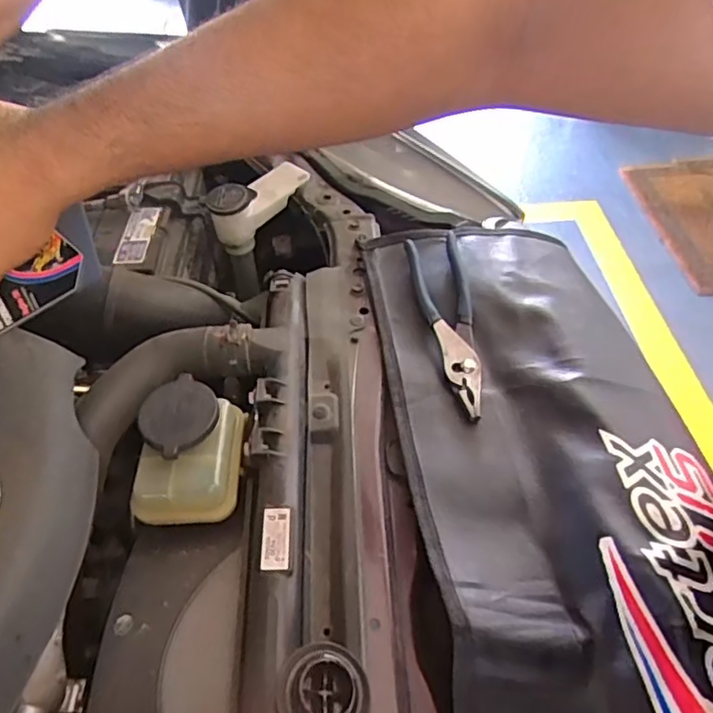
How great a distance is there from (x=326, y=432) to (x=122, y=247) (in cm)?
37.1

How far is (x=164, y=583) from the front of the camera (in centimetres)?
44.4

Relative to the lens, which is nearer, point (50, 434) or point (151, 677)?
point (151, 677)

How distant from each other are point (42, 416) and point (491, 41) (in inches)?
16.33

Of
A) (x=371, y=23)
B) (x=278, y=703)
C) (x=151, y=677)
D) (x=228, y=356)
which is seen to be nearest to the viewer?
(x=371, y=23)

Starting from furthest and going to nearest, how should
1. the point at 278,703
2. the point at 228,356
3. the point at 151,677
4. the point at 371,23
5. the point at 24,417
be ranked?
the point at 228,356, the point at 24,417, the point at 151,677, the point at 278,703, the point at 371,23

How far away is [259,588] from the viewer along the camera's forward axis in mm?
413

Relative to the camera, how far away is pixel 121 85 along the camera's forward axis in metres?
0.269

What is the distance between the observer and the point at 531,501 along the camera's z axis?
1.561ft

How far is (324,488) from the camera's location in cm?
47.7

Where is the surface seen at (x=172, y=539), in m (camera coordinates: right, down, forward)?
(-0.149, 0.145, 0.473)

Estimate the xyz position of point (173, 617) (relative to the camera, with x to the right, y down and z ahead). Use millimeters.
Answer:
(-132, 185, 426)

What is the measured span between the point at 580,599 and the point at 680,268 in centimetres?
188.8

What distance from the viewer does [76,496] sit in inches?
17.18

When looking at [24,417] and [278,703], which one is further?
[24,417]

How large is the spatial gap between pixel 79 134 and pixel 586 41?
23.4 centimetres

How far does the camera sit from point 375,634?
40.9cm

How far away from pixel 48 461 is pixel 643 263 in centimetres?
200.6

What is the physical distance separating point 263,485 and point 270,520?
2.8 cm

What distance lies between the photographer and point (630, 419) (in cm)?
49.4

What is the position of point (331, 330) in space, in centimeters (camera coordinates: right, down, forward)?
(-2.5, -2.6, 56.8)

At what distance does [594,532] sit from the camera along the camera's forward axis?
43.9cm

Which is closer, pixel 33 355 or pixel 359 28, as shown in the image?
pixel 359 28
